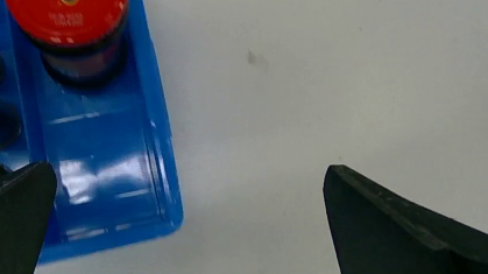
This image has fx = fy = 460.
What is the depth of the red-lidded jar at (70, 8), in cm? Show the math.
Physical span ≈ 6.0 cm
Edges: (9, 8), (126, 8)
Span in pixels = 126 − 9 = 117 px
Distance from the camera = focal length × physical span / span in pixels = 460 × 6.0 / 117 = 23.6 cm
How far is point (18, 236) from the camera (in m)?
0.122
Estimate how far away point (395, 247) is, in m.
0.095
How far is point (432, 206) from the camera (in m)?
0.402
